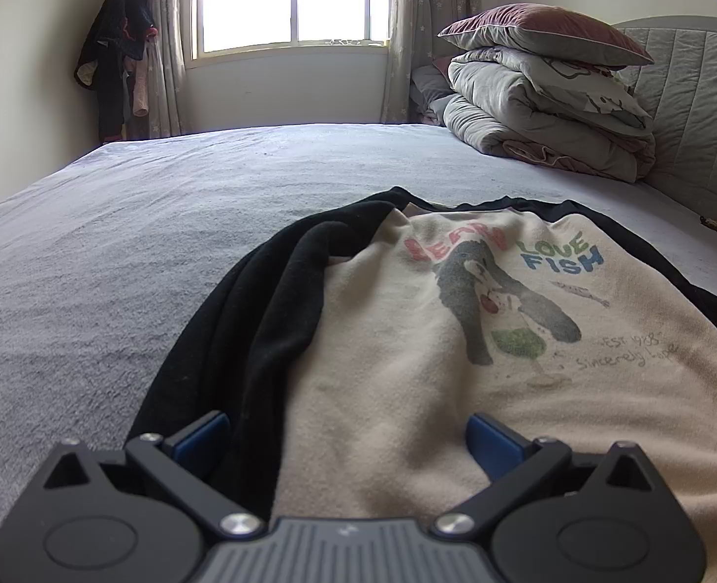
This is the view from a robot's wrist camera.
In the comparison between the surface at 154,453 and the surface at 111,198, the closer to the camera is the surface at 154,453.
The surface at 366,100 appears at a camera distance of 225.4 centimetres.
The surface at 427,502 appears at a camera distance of 10.1 centimetres.
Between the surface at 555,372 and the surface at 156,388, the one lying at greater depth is the surface at 555,372.
